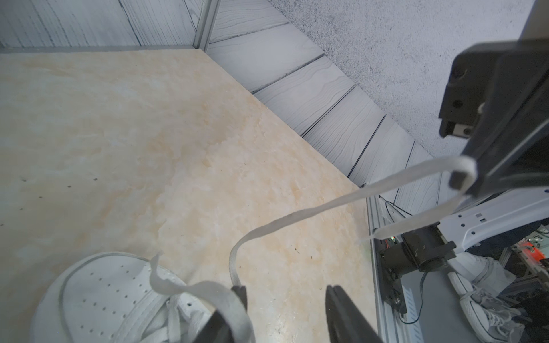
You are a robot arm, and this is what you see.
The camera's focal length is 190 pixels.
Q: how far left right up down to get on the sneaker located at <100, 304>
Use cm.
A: 13.2 cm left; 4.9 cm down
